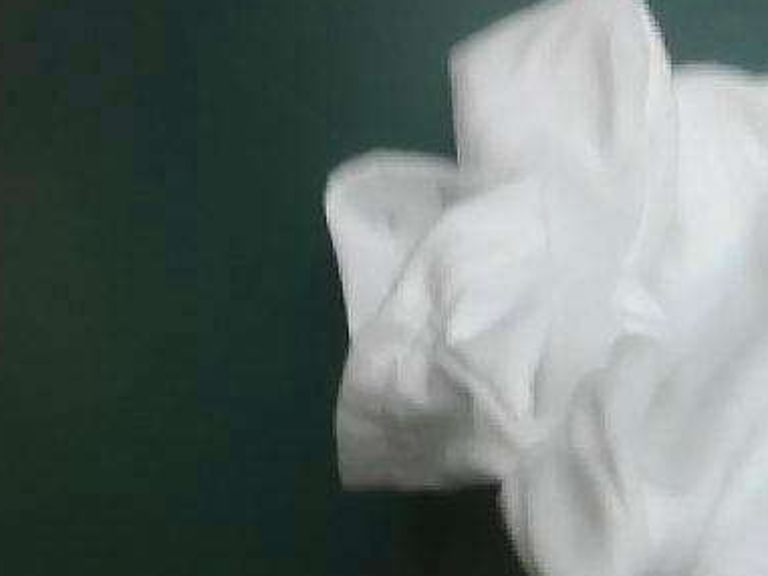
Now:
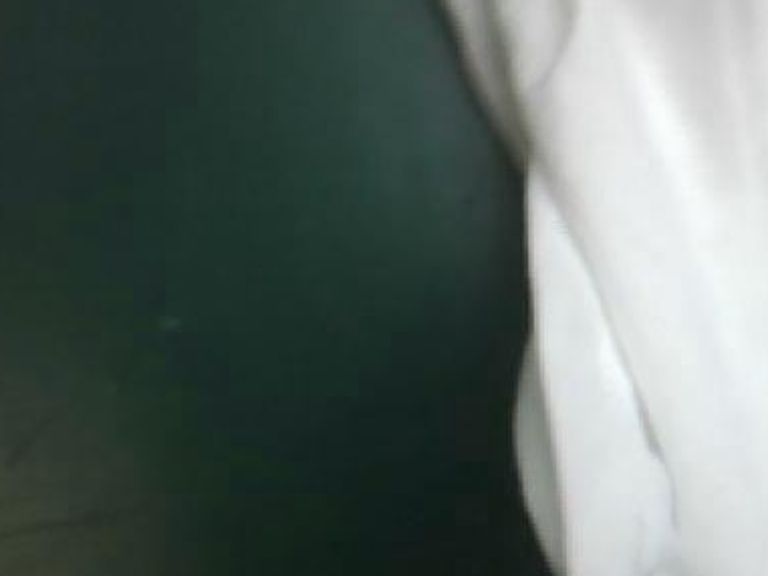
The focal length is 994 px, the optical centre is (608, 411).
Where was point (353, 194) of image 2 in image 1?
out of view
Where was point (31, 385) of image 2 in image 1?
out of view
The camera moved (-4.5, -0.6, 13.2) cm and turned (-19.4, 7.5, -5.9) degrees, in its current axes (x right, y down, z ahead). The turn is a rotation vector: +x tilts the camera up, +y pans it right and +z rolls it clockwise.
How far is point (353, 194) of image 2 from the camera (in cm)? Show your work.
Same point in image 1: out of view, so can't triangulate
Estimated depth: about 16.1 cm
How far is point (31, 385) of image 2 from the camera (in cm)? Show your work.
Same point in image 1: out of view, so can't triangulate
Estimated depth: about 15.8 cm
